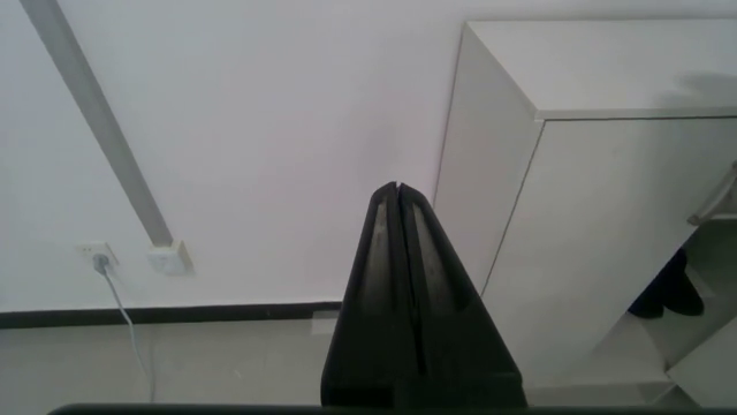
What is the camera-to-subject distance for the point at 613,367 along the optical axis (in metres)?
0.795

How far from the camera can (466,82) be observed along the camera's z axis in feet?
1.705

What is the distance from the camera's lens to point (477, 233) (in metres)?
0.499

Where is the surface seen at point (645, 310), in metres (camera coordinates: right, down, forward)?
(0.479, 0.168, 0.644)

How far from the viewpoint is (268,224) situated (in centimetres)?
76.3

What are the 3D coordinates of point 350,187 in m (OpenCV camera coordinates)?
(-0.032, -0.048, 0.708)

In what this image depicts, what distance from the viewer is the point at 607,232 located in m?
0.422

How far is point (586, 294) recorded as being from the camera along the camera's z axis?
51.7 centimetres

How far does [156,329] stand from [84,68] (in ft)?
2.245

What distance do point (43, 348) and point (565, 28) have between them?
1285 millimetres

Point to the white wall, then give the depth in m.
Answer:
(255, 137), 0.625 m

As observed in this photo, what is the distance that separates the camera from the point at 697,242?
0.717m

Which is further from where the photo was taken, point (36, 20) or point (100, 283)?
point (100, 283)

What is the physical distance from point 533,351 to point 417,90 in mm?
471

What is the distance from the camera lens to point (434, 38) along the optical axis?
0.535 metres

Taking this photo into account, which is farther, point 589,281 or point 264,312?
point 264,312

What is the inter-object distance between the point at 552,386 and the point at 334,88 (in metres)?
0.712

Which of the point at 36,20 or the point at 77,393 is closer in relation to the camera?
the point at 36,20
